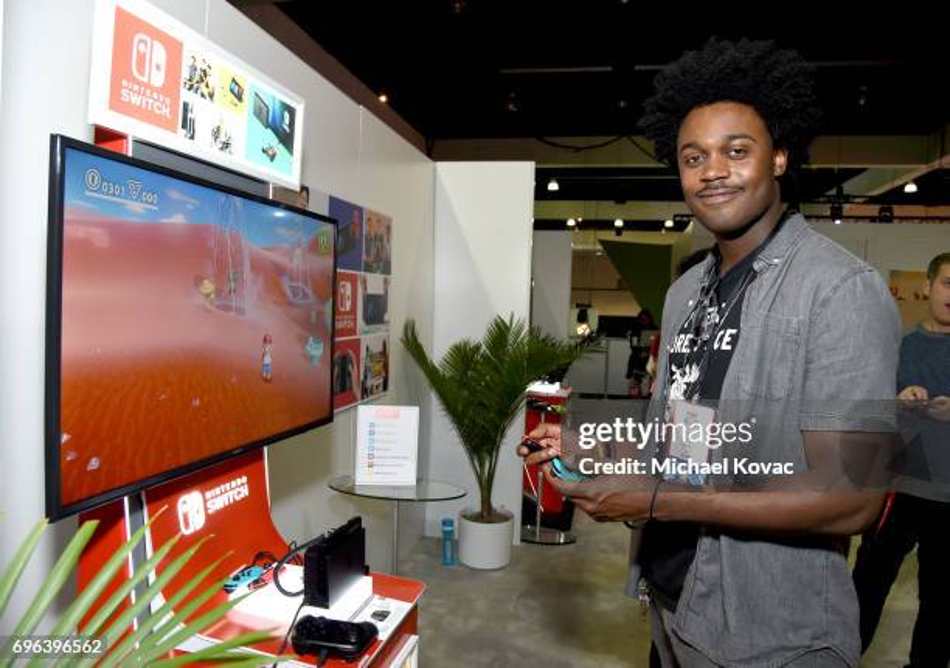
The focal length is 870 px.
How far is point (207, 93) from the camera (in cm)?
176.5
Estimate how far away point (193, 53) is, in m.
1.71
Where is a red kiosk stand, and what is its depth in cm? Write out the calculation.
Location: (232, 539)
Endpoints: (97, 143), (385, 665)
Span in the image = √((385 − 97)² + (665 − 143)²) = 596 px
Physical span ≈ 122.2 cm
Distance from the camera = focal length × physical span / span in the image = 870 × 122.2 / 596 = 178.4 cm
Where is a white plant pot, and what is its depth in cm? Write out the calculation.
Location: (485, 541)
Endpoints: (458, 539), (509, 542)
Span in the image = √((509 − 458)² + (542 − 539)²) = 51 px
Physical span ≈ 20.2 cm
Distance from the camera = focal length × physical span / span in the image = 870 × 20.2 / 51 = 344.6 cm
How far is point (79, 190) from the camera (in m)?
1.41
